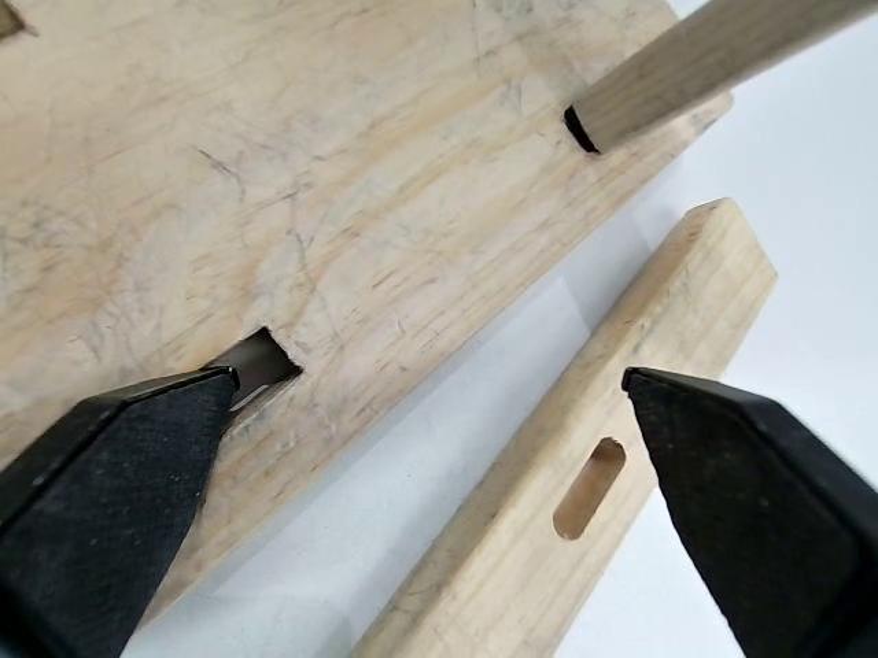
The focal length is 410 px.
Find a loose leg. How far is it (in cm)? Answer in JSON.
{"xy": [604, 507], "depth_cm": 12.1}
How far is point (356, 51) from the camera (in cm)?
11.0
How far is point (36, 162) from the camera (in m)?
0.09
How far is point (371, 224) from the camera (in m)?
0.10
